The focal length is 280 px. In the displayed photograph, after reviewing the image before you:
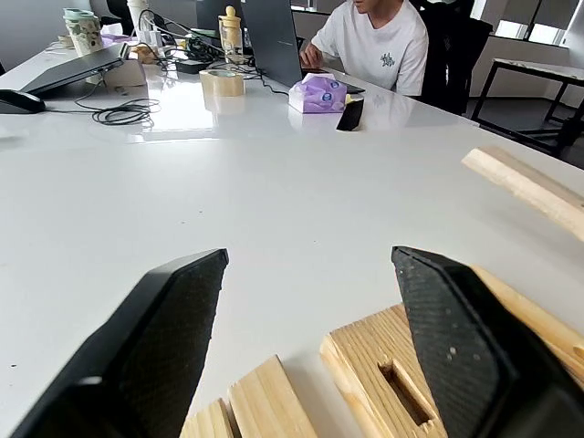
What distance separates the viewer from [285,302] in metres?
0.236

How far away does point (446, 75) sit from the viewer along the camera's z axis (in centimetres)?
114.1

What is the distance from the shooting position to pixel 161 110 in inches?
24.22

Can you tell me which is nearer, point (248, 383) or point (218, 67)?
point (248, 383)

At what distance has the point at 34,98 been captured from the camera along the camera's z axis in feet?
1.801

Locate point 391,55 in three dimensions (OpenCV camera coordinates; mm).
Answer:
(329, -659, 1008)

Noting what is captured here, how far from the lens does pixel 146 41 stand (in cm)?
104.6

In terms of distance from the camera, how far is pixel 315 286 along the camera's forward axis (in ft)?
0.833

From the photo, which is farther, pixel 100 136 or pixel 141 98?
pixel 141 98

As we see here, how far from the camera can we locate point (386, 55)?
1.014 metres

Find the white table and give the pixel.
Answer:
[274,182]

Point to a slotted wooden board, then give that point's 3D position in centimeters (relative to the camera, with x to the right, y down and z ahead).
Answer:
[383,378], at (4.9, 8.5, 16.6)

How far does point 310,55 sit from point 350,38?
16.0 centimetres

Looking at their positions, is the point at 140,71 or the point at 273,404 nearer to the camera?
the point at 273,404

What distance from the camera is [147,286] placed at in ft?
0.216

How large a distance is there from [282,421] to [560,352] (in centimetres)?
20.4

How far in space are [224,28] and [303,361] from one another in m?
1.208

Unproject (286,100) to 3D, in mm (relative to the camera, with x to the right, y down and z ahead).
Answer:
(-40, -383, 780)

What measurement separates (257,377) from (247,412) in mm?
19
